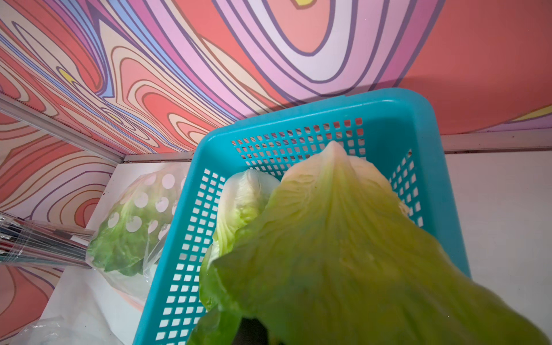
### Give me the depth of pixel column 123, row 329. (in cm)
35.4 centimeters

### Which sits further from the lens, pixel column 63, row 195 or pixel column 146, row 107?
pixel column 63, row 195

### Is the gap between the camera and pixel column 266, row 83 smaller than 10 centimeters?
no

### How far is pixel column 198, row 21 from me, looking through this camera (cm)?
21.0 centimeters

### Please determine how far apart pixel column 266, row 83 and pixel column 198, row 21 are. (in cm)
9.8 centimeters

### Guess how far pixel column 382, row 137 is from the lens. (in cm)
19.5 centimeters

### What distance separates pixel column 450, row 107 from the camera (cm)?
21.4 centimeters

